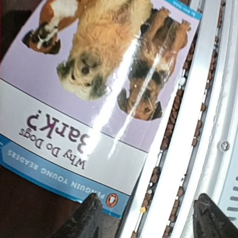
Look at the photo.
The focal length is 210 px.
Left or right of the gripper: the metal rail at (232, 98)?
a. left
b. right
b
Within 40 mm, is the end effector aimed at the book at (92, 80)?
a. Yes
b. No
b
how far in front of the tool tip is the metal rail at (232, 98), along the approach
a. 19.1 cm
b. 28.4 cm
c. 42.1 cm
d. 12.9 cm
d
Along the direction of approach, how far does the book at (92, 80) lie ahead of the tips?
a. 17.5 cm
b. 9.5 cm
b
